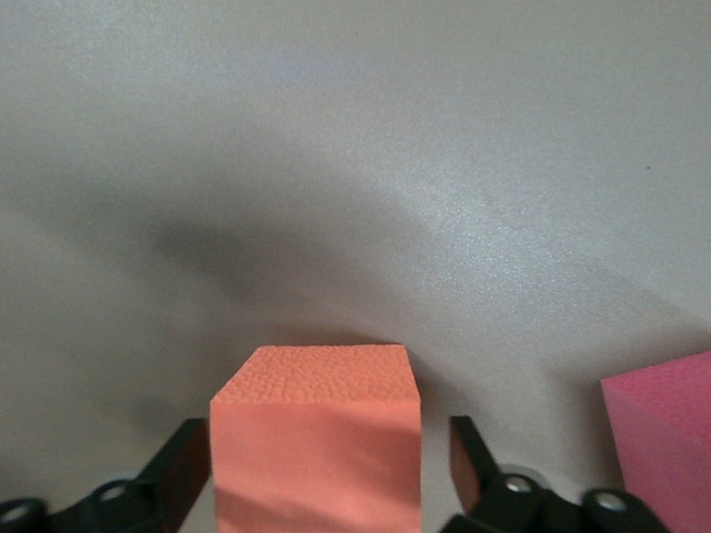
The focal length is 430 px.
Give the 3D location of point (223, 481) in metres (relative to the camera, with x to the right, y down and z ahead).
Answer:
(-0.036, 0.057, 0.114)

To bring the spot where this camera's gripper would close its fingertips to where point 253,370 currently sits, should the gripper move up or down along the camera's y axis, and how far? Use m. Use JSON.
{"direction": "up", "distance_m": 0.026}

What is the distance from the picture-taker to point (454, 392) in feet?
0.564

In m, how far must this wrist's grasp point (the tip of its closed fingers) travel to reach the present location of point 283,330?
0.040

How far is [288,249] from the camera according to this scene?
0.167 metres

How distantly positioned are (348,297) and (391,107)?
74 mm

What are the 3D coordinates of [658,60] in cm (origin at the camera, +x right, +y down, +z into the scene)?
(11.2, -7.7, 15.9)

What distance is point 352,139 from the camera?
16.3cm

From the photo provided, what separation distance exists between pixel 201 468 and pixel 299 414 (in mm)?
55

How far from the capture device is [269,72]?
161mm

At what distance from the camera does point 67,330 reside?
0.172 m

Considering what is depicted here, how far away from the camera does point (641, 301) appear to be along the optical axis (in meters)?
0.167

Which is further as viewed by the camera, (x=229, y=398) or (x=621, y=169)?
(x=621, y=169)

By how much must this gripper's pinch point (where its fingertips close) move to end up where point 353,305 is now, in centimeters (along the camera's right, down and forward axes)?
(0.9, -4.5, 0.5)

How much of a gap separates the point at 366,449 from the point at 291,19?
0.493 ft

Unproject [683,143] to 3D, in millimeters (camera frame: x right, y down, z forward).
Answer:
(123, -47, 162)

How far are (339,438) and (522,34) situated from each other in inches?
6.06

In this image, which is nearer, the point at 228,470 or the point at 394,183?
the point at 228,470

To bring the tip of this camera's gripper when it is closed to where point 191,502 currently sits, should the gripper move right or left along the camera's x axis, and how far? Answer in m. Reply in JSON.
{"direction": "left", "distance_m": 0.042}

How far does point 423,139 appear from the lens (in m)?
0.162

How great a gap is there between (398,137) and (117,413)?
0.520ft

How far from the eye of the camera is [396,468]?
11.4 centimetres

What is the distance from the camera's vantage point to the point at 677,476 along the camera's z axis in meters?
0.128

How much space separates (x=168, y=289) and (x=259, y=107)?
79 mm

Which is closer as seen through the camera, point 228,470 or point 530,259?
point 228,470
